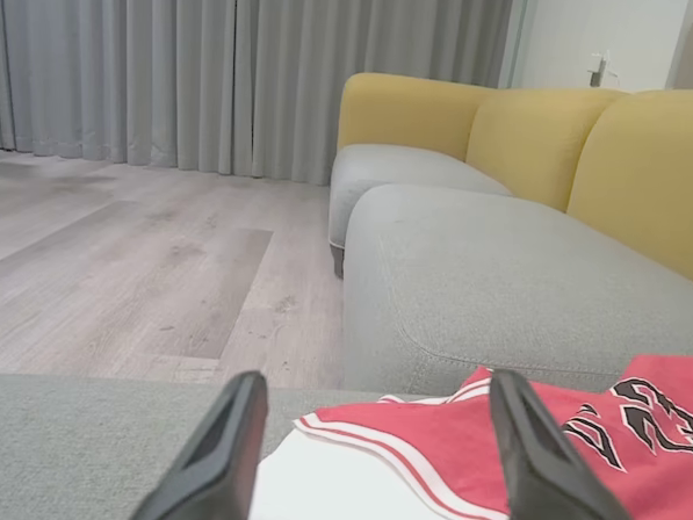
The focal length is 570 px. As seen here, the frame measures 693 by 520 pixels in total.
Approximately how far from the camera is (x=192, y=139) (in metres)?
3.595

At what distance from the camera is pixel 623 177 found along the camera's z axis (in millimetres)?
1321

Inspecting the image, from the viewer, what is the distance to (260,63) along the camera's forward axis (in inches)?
138.19

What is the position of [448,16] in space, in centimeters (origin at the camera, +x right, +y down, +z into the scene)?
(60.1, -140.6, 349.7)

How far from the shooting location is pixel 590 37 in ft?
7.669

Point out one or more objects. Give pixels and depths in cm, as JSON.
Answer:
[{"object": "white sleeve", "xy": [351, 515], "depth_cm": 23.7}]

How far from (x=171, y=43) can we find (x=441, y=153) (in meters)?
1.847

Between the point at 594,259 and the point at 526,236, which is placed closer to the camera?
the point at 594,259

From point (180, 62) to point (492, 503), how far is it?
3619 mm

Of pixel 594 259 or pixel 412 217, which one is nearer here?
pixel 594 259

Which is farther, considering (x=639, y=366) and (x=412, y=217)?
(x=412, y=217)

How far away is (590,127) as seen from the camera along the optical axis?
1.587 meters

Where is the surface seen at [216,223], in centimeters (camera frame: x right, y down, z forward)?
(-52.3, -14.1, 236.8)

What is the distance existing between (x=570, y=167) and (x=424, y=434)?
149.7cm

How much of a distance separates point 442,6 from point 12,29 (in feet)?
7.998

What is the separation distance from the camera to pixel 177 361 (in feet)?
3.890

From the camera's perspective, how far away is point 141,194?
279.1 centimetres

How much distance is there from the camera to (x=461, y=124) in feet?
8.972
